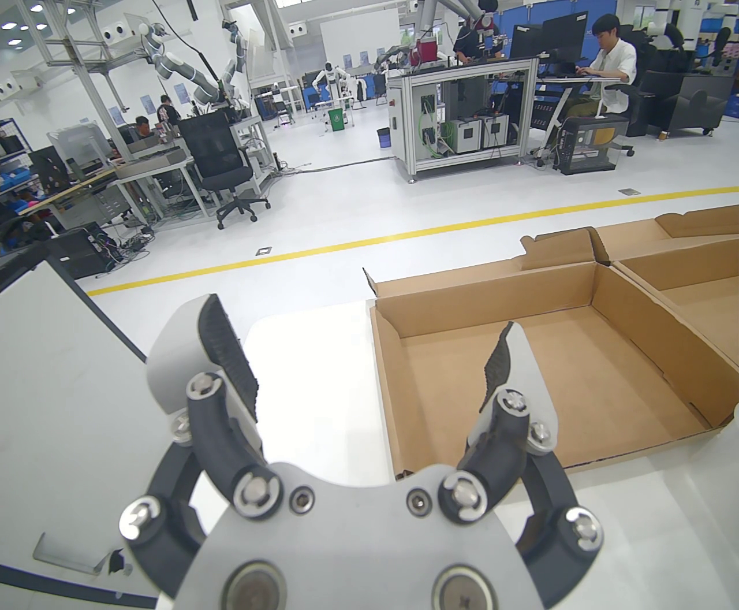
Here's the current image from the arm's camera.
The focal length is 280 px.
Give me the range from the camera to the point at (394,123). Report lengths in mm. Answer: about 3045 mm
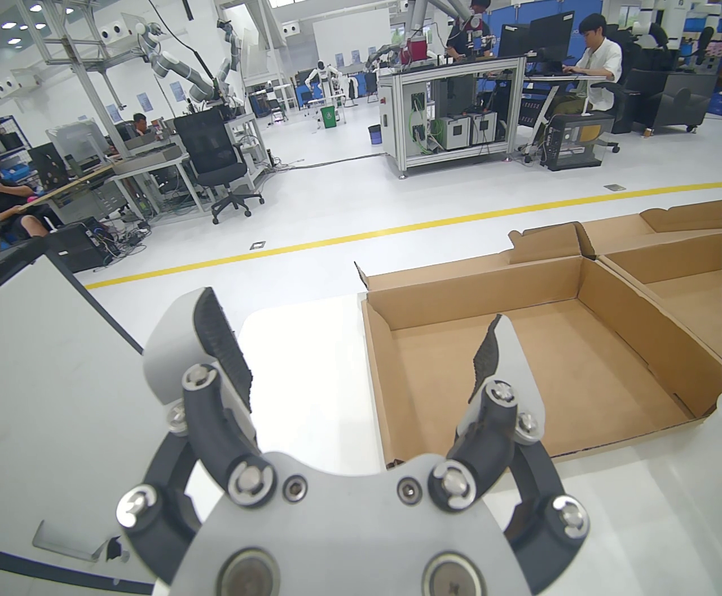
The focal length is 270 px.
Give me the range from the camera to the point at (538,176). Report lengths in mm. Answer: about 2492 mm
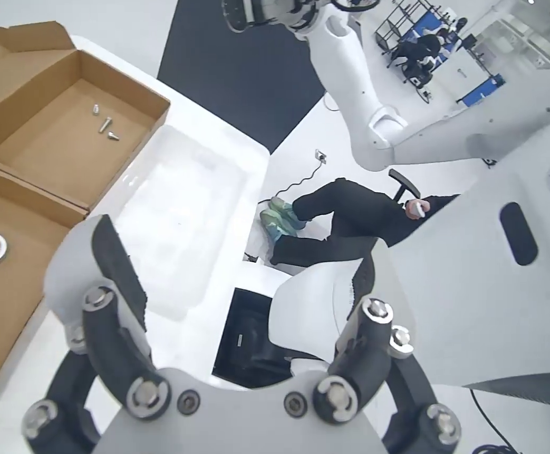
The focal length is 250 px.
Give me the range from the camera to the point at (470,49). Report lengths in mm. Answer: about 5289 mm
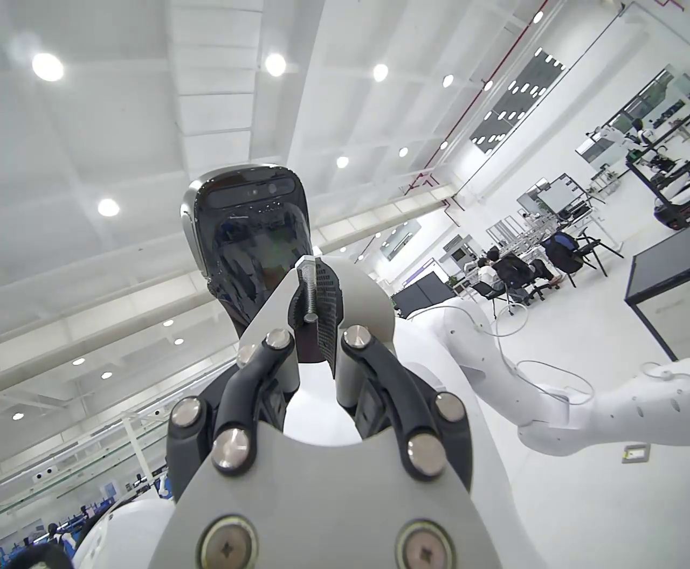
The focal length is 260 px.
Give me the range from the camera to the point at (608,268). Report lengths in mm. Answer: about 2856 mm
